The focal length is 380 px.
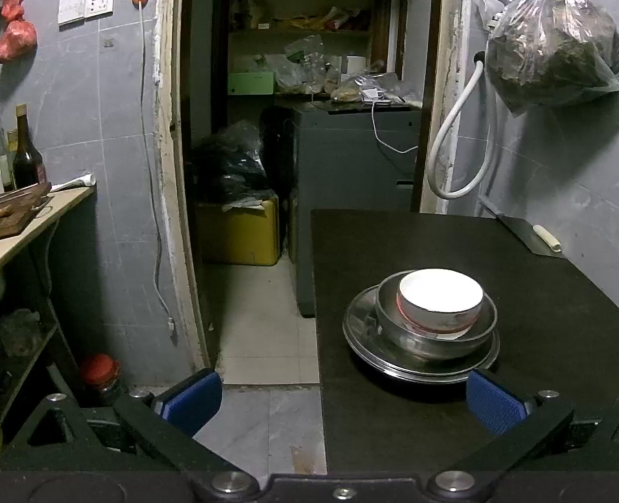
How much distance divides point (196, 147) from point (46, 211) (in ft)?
4.076

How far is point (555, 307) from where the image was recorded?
0.462m

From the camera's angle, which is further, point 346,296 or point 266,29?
point 266,29

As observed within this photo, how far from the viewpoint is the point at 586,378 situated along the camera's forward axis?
0.331m

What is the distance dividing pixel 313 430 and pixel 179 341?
1.744ft

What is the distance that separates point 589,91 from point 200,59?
74.95 inches

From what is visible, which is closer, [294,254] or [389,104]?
[389,104]

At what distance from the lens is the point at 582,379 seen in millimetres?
331

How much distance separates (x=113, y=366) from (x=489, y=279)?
110.9 centimetres

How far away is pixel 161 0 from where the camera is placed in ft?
2.479

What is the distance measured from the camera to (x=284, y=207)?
78.43 inches

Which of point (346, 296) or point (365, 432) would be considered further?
point (346, 296)

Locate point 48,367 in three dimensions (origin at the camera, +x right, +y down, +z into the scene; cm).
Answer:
(-87.5, 35.6, 99.5)

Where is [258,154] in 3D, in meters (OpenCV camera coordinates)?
(-0.267, -0.503, 1.919)

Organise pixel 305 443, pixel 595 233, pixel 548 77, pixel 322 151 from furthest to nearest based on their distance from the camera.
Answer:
pixel 322 151 → pixel 305 443 → pixel 595 233 → pixel 548 77

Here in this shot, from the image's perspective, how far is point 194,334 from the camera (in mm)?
1196

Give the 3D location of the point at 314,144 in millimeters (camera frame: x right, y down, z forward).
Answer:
(12, -380, 1318)

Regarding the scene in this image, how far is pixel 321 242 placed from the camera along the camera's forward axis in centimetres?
63.1

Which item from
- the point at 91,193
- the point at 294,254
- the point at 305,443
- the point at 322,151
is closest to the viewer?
the point at 91,193

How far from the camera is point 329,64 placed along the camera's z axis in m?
2.002

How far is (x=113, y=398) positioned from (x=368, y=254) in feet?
3.233

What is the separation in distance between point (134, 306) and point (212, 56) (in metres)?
1.478

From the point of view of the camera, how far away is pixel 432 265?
22.33 inches
